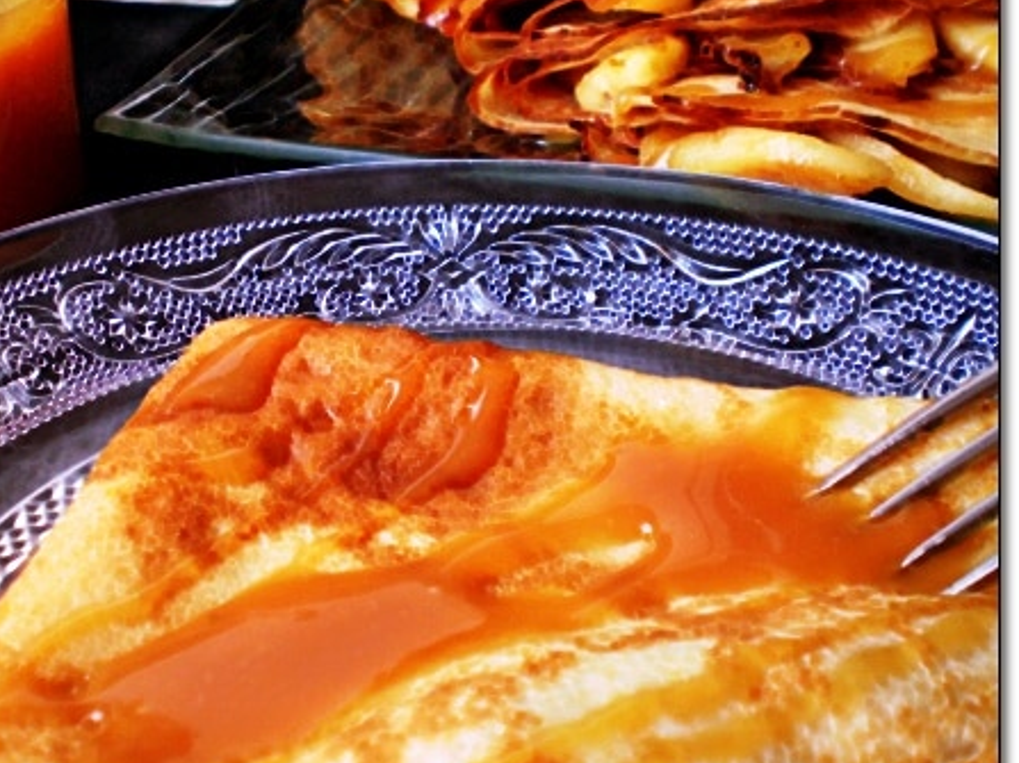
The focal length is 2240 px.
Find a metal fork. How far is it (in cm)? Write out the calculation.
Pixel: (935, 474)
Endpoints: (940, 397), (944, 593)
Apparent span = sqrt((944 - 940)^2 + (593 - 397)^2) = 196 px
Actual span: about 2.5 cm
Depth = focal length * actual span / apparent span = 2240 * 2.5 / 196 = 28.6 cm
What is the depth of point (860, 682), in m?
0.250
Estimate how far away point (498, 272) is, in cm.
34.6
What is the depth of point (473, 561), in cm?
27.7
